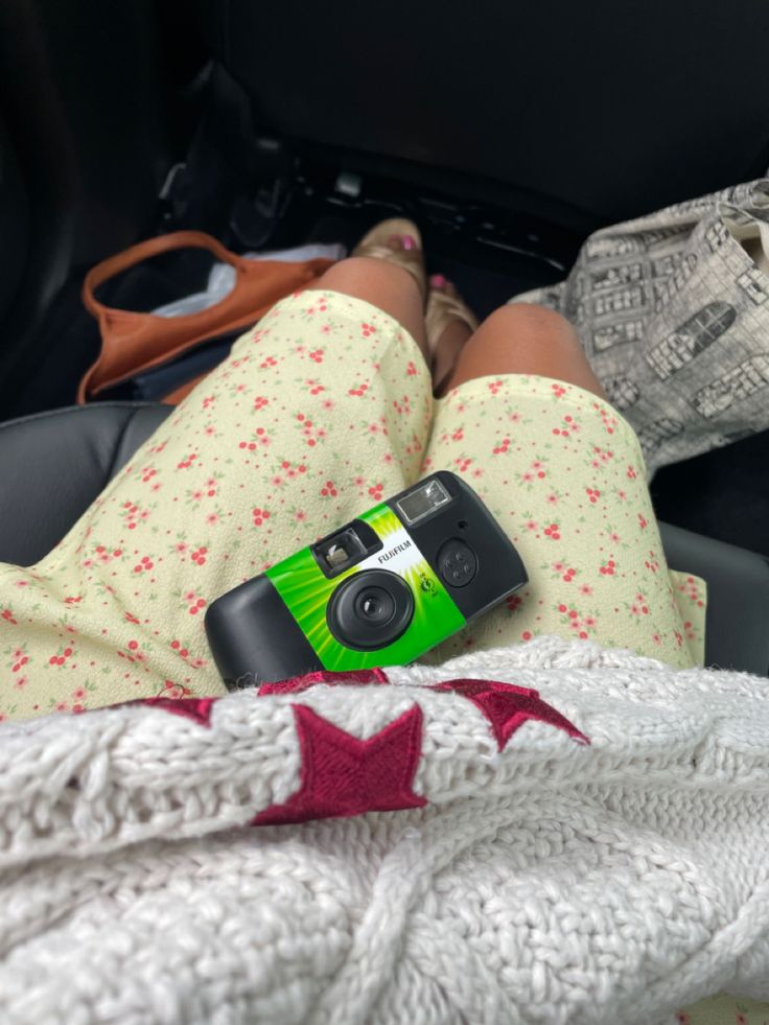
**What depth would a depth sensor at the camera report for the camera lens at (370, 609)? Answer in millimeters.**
316 millimetres.

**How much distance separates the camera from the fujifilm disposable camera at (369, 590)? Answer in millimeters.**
It's about 317 millimetres away.

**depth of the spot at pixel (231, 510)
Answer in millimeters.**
I'd estimate 327 millimetres.

